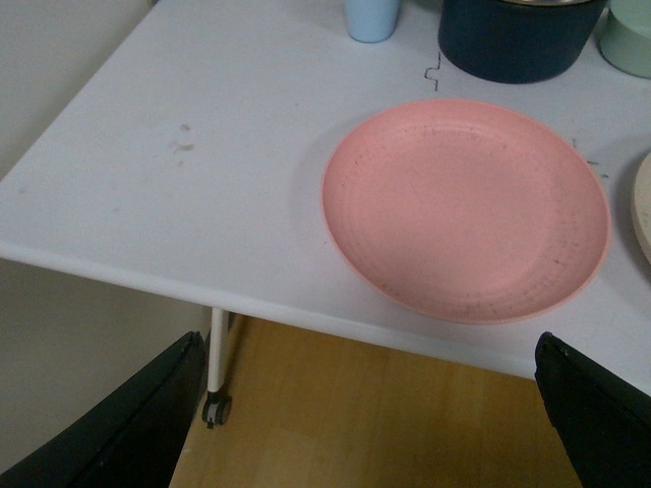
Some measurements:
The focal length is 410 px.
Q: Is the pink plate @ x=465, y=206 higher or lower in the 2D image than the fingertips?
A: Higher.
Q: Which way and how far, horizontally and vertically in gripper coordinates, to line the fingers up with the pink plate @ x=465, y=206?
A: 11.4 centimetres to the right, 7.5 centimetres down.
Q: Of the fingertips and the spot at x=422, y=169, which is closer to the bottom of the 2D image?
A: The fingertips.
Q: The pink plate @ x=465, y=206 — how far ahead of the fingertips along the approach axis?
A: 24.7 centimetres.
